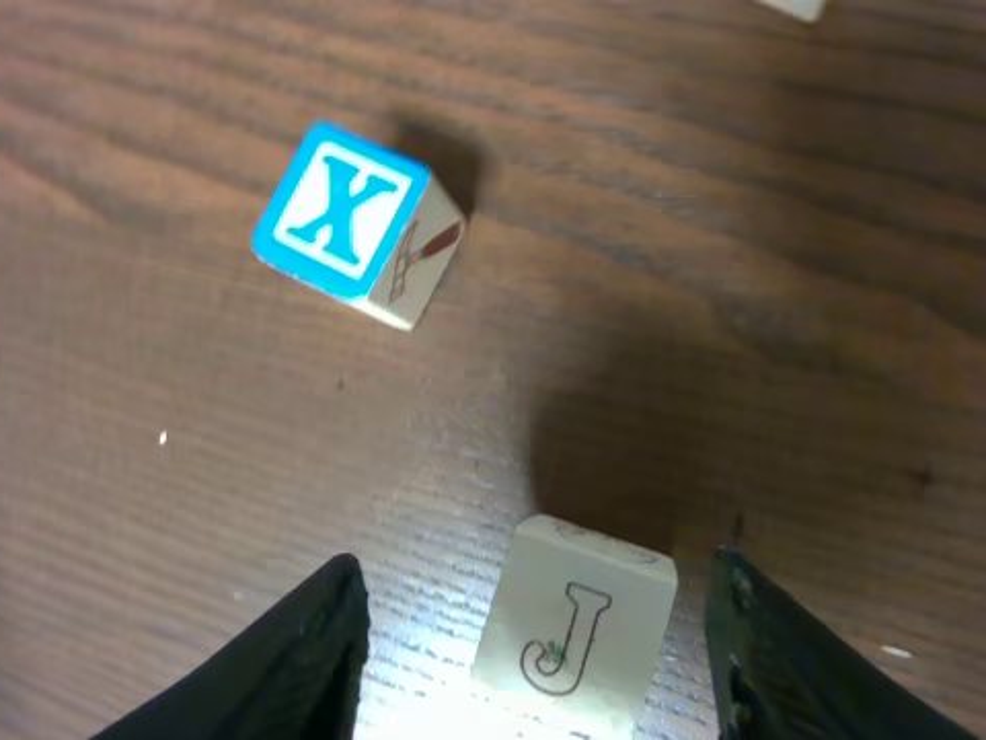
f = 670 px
Measure how far the block at (362, 225) is from the gripper's fingertips. Give it in centimeters.
8.0

